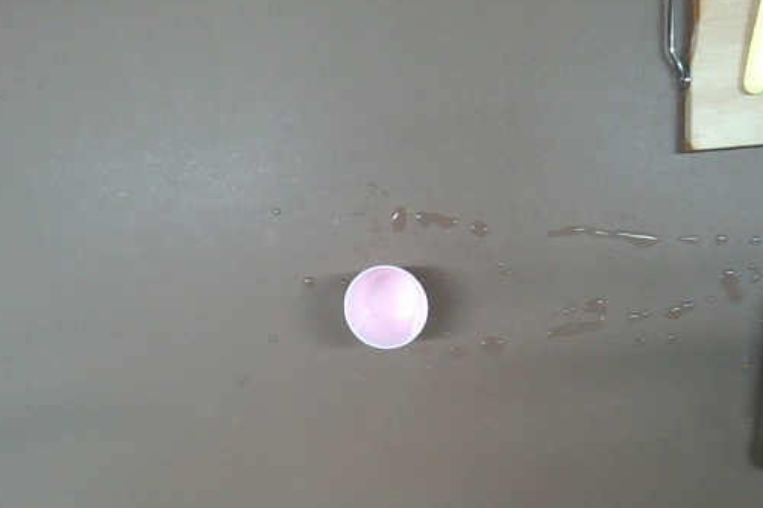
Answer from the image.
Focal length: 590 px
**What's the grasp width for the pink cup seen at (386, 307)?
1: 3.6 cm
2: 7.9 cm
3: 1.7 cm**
2

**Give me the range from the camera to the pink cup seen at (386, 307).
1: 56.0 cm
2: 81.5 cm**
1

